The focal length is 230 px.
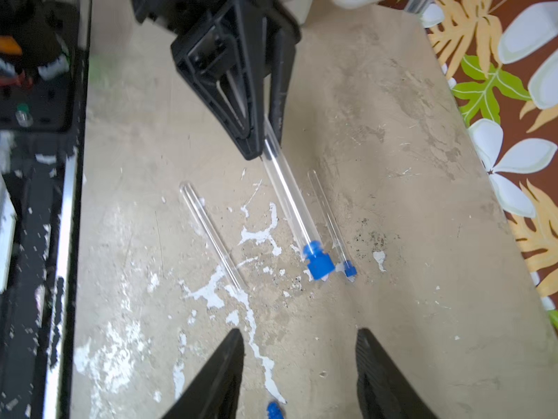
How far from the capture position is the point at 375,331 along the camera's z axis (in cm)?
31.7

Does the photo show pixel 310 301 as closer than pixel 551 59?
Yes

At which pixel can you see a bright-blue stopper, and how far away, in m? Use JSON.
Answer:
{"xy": [315, 262], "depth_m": 0.140}

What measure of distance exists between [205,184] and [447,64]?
66.7 centimetres

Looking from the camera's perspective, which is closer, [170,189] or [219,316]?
[219,316]

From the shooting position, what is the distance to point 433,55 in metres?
0.558

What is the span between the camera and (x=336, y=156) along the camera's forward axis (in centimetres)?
39.4

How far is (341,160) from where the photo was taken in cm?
39.4

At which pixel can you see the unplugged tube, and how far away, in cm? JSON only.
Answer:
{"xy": [212, 236], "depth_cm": 31.2}

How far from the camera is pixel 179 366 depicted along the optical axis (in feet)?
0.866

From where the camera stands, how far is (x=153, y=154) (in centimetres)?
33.0

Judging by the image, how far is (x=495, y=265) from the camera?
0.398 metres

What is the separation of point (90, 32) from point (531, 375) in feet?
2.764

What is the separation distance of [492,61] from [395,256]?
0.478 meters

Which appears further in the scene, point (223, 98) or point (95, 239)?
point (95, 239)

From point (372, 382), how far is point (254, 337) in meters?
0.237

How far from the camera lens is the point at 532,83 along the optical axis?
1.351 feet

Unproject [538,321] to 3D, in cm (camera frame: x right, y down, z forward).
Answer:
(46.8, 18.9, 38.2)

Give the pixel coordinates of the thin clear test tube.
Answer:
[288,197]

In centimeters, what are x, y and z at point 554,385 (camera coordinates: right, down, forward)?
(45.8, 27.3, 35.1)
